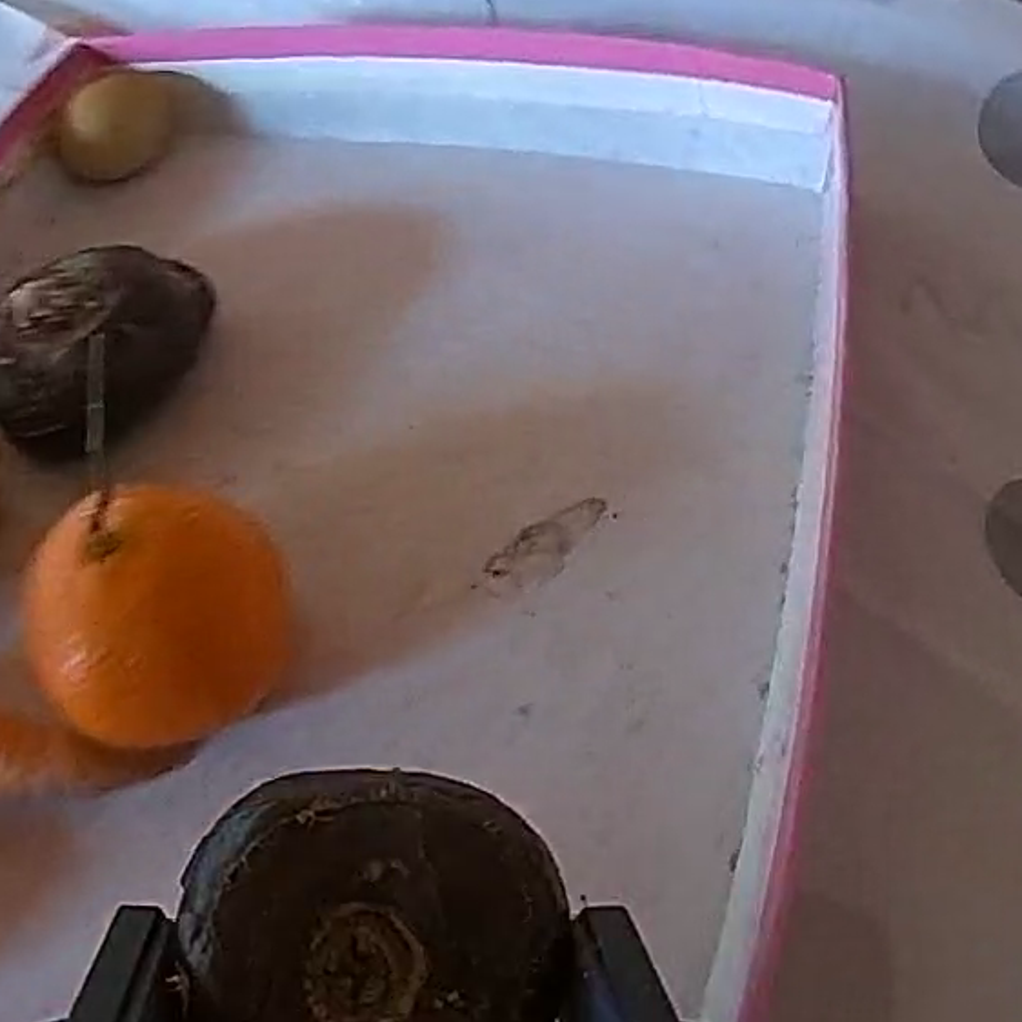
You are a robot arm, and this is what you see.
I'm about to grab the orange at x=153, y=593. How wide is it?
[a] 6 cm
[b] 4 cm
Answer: [b] 4 cm
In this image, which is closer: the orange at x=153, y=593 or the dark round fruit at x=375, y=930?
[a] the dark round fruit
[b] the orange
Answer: [a] the dark round fruit
